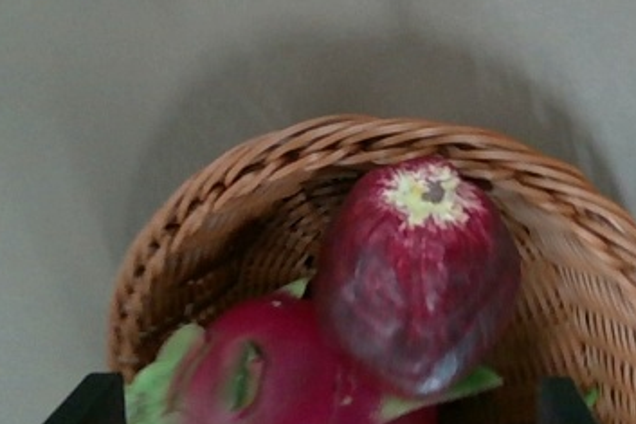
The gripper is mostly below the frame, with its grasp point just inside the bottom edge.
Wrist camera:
Q: Left or right of the claw is the wicker basket at x=599, y=320?
A: right
Q: Determine if the end effector, advanced 0.089 metres along its pointing direction, would still be short of the wicker basket at x=599, y=320.
A: yes
